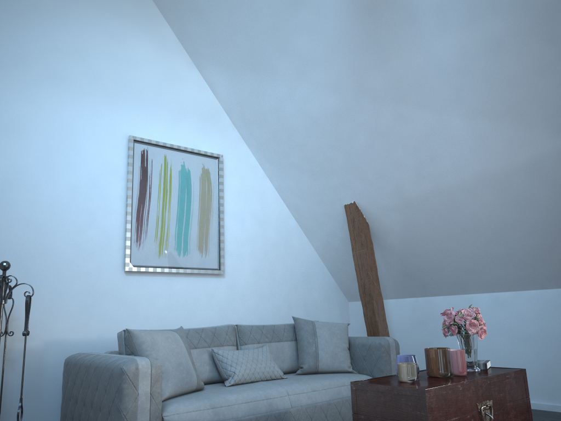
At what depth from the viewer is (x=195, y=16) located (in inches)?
178

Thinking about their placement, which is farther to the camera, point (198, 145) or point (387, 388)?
point (198, 145)

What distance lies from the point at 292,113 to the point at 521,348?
9.34 feet

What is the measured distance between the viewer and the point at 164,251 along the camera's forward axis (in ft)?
14.0

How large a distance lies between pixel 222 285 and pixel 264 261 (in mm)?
580

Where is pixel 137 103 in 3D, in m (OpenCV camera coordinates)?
(-1.29, -0.97, 4.41)

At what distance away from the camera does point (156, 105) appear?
14.9ft

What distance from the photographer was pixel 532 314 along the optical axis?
4059mm

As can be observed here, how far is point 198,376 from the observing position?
10.7ft

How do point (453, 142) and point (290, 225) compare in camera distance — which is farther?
point (290, 225)

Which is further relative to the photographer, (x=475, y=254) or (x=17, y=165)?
(x=475, y=254)

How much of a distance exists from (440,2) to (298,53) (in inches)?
49.5

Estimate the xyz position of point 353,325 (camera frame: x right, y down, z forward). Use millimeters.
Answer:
(831, 1314, 5564)

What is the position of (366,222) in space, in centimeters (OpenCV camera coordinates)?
(83, 11, 472)

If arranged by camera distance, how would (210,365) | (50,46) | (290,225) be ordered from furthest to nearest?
1. (290,225)
2. (50,46)
3. (210,365)

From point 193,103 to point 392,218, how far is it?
2.23 meters

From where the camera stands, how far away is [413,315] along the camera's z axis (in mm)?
4958

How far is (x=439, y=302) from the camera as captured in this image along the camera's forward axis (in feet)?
15.6

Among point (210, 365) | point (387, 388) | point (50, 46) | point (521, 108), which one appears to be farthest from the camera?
point (50, 46)

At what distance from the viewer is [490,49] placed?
10.5 ft

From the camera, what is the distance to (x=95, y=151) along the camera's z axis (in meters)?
4.07

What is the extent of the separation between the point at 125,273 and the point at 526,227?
10.6 ft

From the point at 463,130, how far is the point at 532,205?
0.78 metres
